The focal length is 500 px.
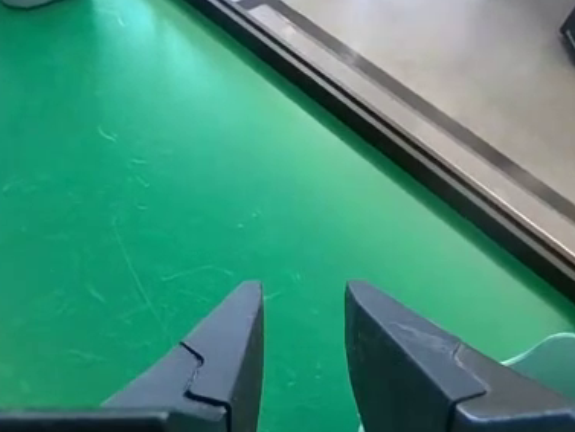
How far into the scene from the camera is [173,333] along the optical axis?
0.297 m

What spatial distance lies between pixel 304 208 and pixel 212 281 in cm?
9.2

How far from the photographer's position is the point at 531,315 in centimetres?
35.1

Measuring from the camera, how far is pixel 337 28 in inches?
84.33

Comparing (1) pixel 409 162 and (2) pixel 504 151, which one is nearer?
(1) pixel 409 162

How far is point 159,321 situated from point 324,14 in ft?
6.964

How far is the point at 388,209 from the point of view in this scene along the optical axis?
0.386 meters

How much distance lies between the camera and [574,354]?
279mm

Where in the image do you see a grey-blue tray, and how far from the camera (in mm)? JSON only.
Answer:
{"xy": [560, 367], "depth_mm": 286}

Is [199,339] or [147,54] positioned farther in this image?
[147,54]

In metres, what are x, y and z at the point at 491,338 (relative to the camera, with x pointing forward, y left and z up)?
(0.335, -0.137, -0.082)

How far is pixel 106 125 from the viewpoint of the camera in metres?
0.380

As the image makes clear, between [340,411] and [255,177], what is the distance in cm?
17.9

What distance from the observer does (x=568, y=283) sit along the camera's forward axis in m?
0.364

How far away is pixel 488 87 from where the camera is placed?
2.053 metres

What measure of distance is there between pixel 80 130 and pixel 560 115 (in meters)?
2.092

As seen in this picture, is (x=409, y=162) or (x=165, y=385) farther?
(x=409, y=162)

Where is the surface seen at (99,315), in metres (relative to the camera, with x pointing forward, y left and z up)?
(0.294, 0.115, -0.061)
